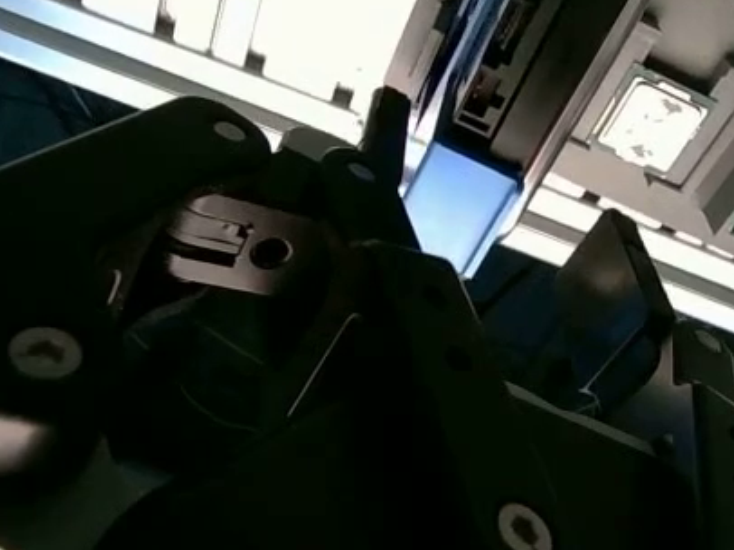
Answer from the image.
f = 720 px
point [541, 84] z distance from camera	5.3 inches
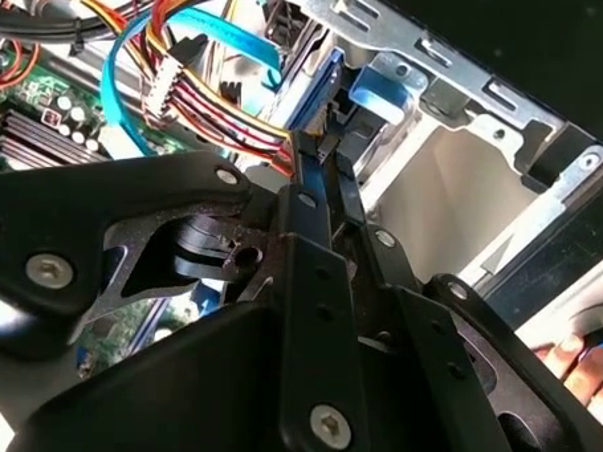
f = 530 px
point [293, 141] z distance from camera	6.1 inches
